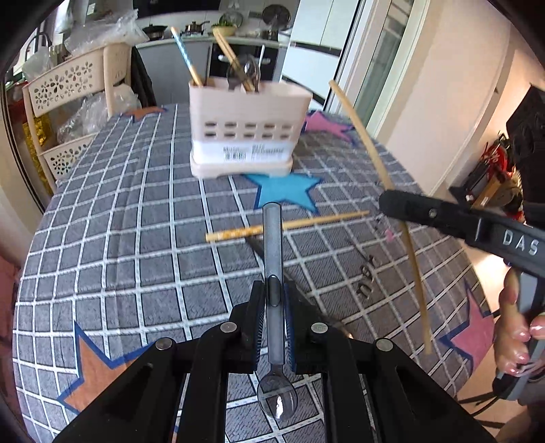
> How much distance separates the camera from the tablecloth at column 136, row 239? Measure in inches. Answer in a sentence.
Looking through the camera, the tablecloth at column 136, row 239 is about 7.9 inches away.
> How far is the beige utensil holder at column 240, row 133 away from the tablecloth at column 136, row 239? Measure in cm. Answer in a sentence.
distance from the beige utensil holder at column 240, row 133 to the tablecloth at column 136, row 239 is roughly 18.0 centimetres
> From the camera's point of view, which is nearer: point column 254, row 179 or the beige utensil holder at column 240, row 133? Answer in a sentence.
Of point column 254, row 179 and the beige utensil holder at column 240, row 133, the lower depth value goes to the beige utensil holder at column 240, row 133.
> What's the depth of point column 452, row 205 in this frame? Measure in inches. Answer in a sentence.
The distance from the camera to point column 452, row 205 is 3.4 inches.
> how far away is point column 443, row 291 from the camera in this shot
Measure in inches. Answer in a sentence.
Looking through the camera, point column 443, row 291 is about 9.3 inches away.
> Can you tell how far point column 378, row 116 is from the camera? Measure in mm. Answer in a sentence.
From the lens, point column 378, row 116 is about 609 millimetres away.
